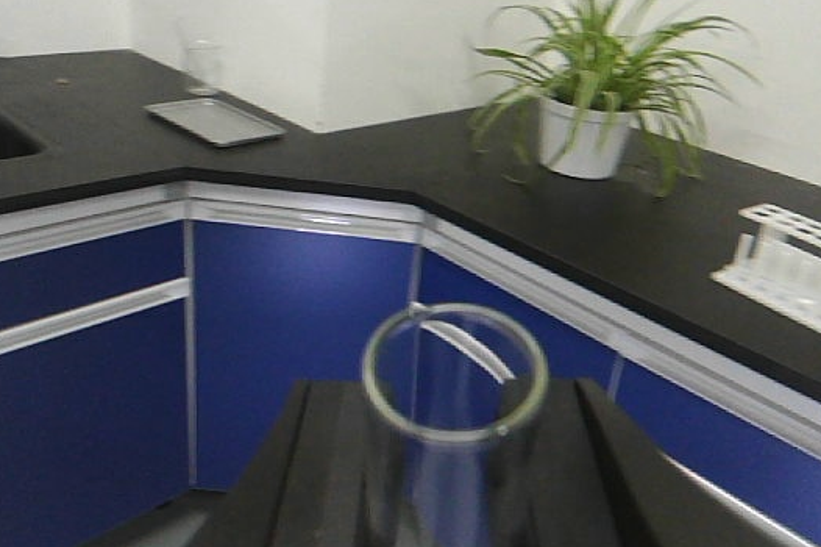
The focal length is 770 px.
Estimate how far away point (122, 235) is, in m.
1.204
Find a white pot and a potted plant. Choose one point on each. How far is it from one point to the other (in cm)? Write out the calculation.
White pot: at (592, 157), depth: about 135.9 cm
Potted plant: at (603, 75), depth: about 125.2 cm
Offset in the image plane: about 12.2 cm
Depth offset = 135.9 - 125.2 = 10.7 cm
Total distance = sqrt(offset in the image plane^2 + depth offset^2) = sqrt(12.2^2 + 10.7^2) = 16.2 cm
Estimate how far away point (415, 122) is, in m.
1.572
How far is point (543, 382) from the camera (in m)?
0.094
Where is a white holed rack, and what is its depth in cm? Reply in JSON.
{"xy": [818, 293], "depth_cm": 100.4}
